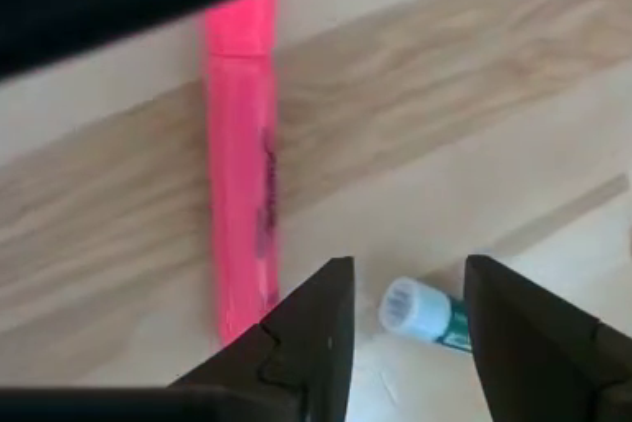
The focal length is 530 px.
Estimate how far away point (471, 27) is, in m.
0.16
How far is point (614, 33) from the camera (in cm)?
17.9
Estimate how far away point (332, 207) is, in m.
0.16
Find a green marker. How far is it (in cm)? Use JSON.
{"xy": [421, 311], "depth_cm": 17.4}
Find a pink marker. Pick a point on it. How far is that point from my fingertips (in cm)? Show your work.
Where the fingertips would meet: at (415, 283), depth ≈ 11.0 cm
Pink marker: at (240, 169), depth ≈ 13.3 cm
Ahead = object depth - fingertip depth = 13.3 - 11.0 = 2.3 cm
Right of the fingertips ≈ -4.1 cm
Down from the fingertips ≈ -2.4 cm
Straight-line distance = √(ahead² + right² + down²) = √(2.3² + (-4.1)² + (-2.4)²) = 5.3 cm
